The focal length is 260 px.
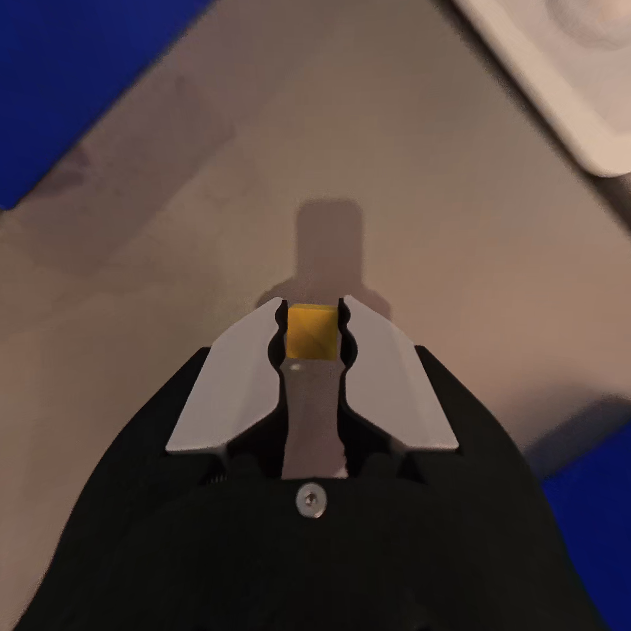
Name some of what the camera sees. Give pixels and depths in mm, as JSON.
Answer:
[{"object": "yellow cube", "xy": [311, 330], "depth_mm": 127}]

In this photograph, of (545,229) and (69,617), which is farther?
(545,229)

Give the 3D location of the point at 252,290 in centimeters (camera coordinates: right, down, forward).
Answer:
(-4.8, -1.9, 20.2)

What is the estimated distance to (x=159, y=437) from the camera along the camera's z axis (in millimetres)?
65

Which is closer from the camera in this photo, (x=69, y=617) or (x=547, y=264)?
(x=69, y=617)

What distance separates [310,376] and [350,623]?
0.547 ft

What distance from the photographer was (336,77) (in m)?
0.193

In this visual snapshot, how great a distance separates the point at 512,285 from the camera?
196mm

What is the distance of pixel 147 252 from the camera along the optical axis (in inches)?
7.98

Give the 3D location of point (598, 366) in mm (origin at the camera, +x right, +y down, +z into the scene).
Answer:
(210, 38, 197)

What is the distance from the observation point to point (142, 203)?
0.660ft

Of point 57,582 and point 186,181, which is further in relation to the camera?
point 186,181

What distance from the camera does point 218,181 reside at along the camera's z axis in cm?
19.9

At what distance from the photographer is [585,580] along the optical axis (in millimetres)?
139

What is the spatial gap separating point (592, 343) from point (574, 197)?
10.8cm

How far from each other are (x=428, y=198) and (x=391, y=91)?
82 mm

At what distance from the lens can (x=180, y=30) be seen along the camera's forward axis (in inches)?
7.50

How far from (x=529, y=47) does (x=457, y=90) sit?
5.3 centimetres
